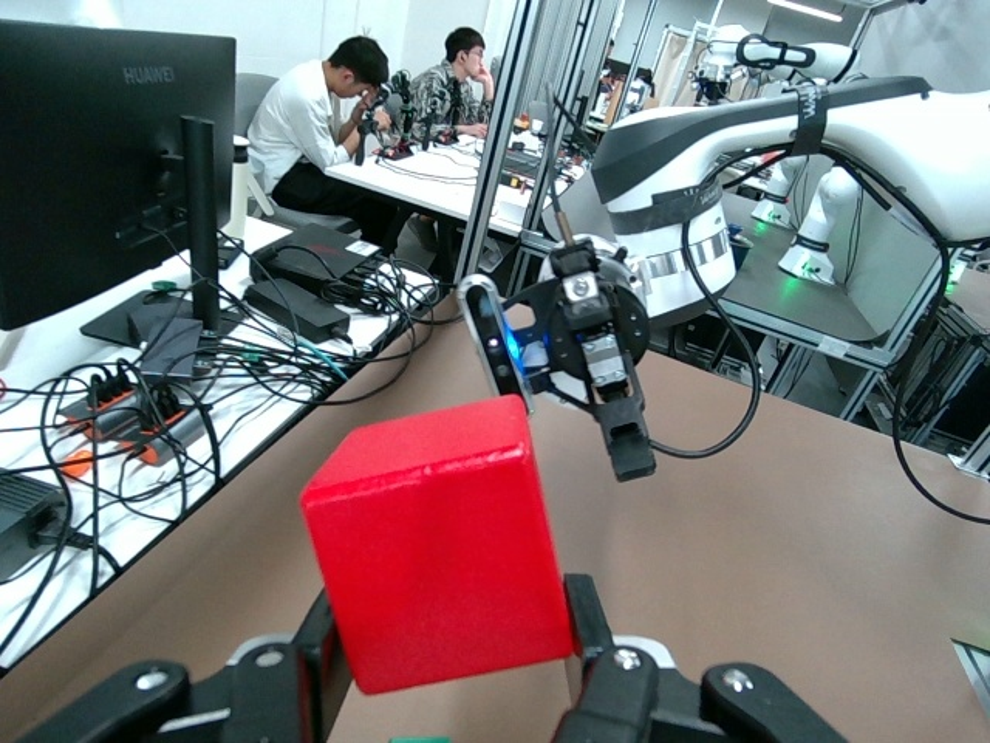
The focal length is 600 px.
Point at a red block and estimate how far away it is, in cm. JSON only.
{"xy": [424, 511], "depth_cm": 12.1}
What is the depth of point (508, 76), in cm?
125.6
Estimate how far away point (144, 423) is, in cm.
73.7
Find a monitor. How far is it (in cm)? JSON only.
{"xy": [115, 116], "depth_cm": 77.2}
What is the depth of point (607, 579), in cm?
74.0
